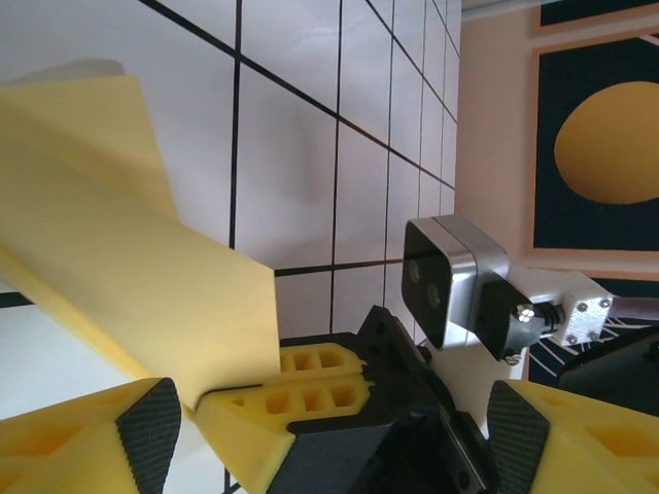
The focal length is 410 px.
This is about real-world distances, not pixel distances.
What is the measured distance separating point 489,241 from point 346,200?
14.8cm

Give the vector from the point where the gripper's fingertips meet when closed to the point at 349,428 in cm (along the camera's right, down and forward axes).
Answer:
(0.6, 2.7, 4.4)

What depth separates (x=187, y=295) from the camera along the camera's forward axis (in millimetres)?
124

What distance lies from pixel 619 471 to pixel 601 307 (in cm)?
9.8

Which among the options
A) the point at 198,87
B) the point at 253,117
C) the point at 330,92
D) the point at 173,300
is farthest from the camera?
the point at 330,92

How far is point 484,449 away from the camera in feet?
0.482

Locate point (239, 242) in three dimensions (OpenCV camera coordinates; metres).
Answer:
(-0.041, -0.003, 0.189)

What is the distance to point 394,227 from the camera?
0.382 meters

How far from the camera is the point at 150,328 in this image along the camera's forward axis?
12.8cm

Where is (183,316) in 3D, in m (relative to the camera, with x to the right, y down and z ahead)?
(-0.045, 0.021, 0.128)

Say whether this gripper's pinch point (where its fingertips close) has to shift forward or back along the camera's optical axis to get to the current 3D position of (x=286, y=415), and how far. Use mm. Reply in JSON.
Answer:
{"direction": "forward", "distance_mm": 49}

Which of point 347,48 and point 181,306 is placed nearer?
point 181,306

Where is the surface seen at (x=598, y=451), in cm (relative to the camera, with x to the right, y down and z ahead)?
(4.1, 3.1, 6.1)

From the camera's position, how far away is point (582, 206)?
0.612 meters

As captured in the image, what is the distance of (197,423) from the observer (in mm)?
153

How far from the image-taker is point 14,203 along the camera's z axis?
0.104 m

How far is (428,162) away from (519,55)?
328mm

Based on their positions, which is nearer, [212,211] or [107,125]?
[107,125]

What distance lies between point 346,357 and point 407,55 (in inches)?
13.12

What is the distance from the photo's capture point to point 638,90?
1.914 feet

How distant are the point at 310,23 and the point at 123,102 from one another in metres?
0.143

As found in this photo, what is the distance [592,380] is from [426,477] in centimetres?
8.4

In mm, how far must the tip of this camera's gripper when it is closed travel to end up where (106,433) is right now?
47

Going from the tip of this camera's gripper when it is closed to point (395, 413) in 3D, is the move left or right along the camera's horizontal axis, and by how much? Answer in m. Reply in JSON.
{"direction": "right", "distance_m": 0.023}

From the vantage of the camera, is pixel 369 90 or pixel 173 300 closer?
pixel 173 300

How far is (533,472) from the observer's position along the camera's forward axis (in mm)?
75

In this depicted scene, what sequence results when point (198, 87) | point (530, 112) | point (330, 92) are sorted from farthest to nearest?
point (530, 112) > point (330, 92) > point (198, 87)
